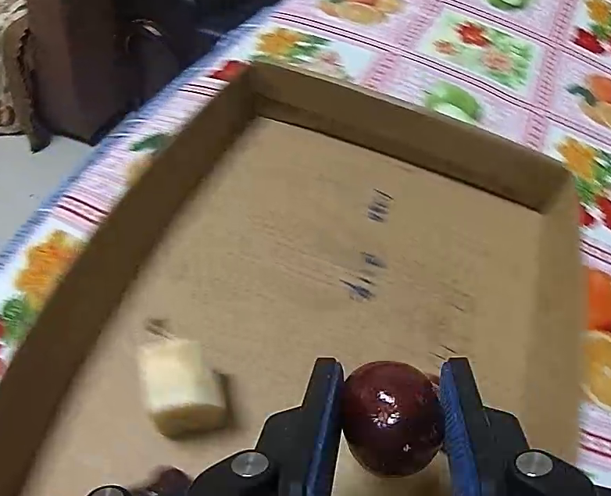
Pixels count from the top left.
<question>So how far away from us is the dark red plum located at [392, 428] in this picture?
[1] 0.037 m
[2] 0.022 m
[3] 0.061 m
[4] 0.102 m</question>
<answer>[4]</answer>
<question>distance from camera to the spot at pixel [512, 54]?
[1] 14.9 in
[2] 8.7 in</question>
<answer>[1]</answer>
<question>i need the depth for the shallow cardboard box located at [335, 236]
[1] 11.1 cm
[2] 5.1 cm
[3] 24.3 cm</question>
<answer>[3]</answer>
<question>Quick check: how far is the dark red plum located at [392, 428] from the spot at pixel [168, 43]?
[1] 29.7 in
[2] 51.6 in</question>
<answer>[2]</answer>
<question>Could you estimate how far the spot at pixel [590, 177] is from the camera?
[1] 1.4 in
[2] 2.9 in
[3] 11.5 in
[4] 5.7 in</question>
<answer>[3]</answer>
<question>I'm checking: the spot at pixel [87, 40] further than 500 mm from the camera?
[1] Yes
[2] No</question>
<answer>[1]</answer>
